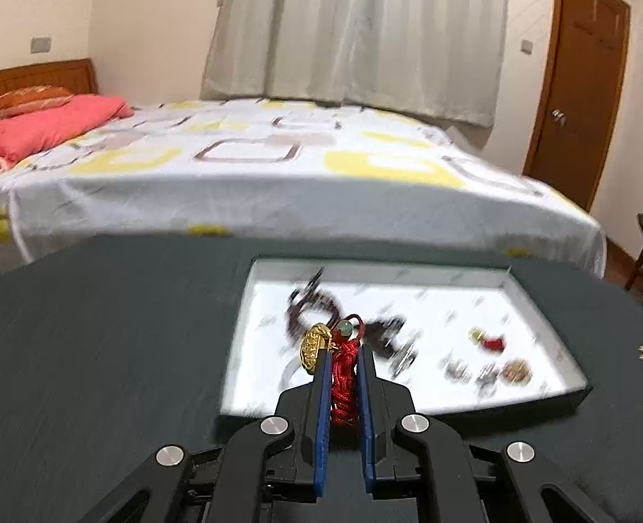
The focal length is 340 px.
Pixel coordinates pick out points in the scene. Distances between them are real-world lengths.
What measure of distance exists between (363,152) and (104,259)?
22.27 inches

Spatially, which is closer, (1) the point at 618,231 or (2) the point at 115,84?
(2) the point at 115,84

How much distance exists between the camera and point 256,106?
1.482m

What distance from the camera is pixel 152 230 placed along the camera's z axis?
548 mm

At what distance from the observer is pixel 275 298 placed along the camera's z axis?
37.2 centimetres

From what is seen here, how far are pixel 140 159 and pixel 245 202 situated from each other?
1.023 feet

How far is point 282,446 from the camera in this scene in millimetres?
71

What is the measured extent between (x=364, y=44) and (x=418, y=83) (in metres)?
0.368

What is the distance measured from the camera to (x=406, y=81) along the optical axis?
5.402ft

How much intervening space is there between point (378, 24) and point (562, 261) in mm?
1577

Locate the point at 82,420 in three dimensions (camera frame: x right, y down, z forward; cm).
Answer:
(-20.4, 12.9, 21.0)

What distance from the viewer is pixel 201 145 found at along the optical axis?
750mm

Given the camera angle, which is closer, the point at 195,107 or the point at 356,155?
the point at 356,155

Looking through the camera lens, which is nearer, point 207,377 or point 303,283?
point 207,377

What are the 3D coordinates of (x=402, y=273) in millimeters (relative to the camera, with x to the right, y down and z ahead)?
(98, 15, 404)

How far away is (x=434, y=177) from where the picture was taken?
0.597 metres

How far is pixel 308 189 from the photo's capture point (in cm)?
55.1
